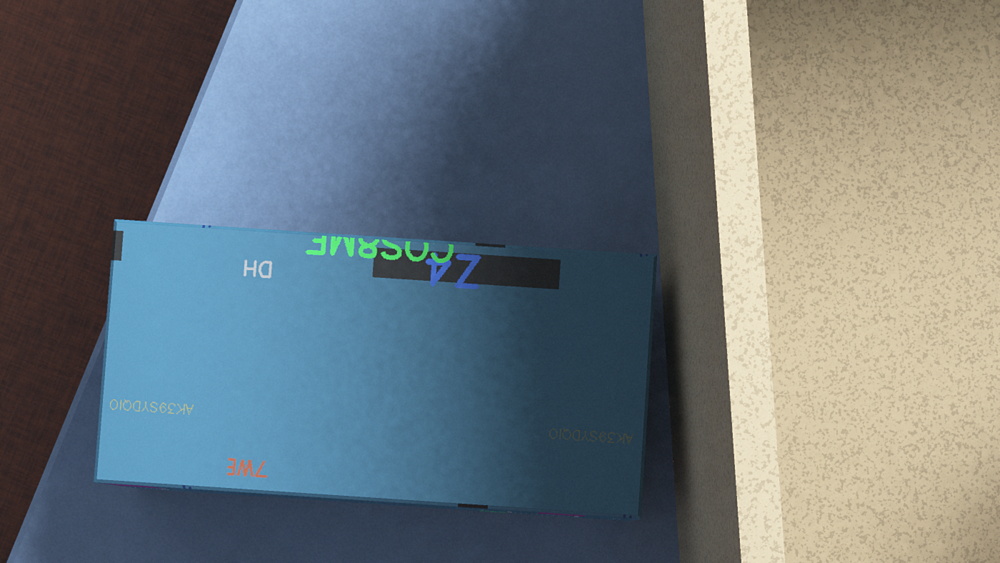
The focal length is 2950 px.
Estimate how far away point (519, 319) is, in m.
0.713
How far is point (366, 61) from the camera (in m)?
0.796
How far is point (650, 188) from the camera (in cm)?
79.2
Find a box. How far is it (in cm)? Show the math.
Location: (376, 370)
Edges: (103, 351), (649, 388)
Apparent size = sqrt((649 - 103)^2 + (388 - 351)^2) = 547 px
Actual size: about 13.2 cm
Distance from the camera = focal length * actual size / apparent size = 2950 * 13.2 / 547 = 71.2 cm
